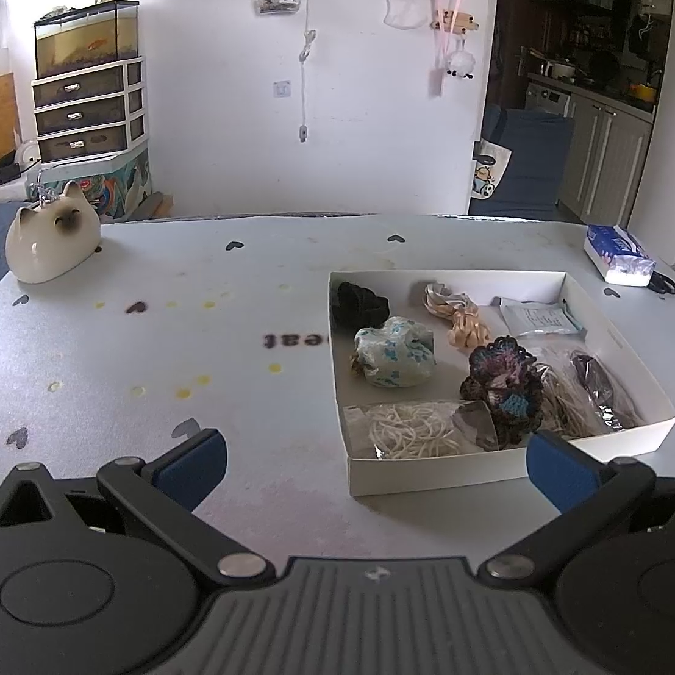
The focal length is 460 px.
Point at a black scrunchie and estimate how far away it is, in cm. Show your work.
Pixel: (356, 303)
Edges: (354, 332), (367, 288)
Span in the image = sqrt((367 - 354)**2 + (332 - 288)**2) = 46 px
Real span ~ 5.4 cm
Depth = focal length * real span / span in the image = 460 * 5.4 / 46 = 54.0 cm
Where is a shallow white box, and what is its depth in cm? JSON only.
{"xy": [610, 334], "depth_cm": 48.1}
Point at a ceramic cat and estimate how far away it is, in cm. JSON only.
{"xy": [51, 242], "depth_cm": 55.0}
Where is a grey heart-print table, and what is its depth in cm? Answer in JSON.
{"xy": [133, 358], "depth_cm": 45.8}
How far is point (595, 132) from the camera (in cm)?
231.5
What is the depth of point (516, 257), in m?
0.70
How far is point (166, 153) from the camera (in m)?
1.38
